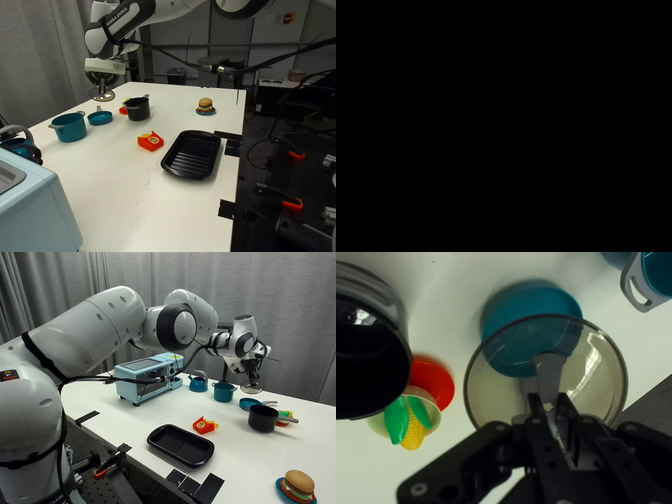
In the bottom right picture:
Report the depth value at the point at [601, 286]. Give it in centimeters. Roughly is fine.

29 cm.

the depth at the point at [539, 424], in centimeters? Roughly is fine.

12 cm.

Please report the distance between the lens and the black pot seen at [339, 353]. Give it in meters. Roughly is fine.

0.26 m.

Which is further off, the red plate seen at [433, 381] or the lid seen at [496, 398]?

The red plate.

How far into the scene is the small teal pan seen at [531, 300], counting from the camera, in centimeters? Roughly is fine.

27 cm.

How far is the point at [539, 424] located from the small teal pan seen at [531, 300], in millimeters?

181 mm.

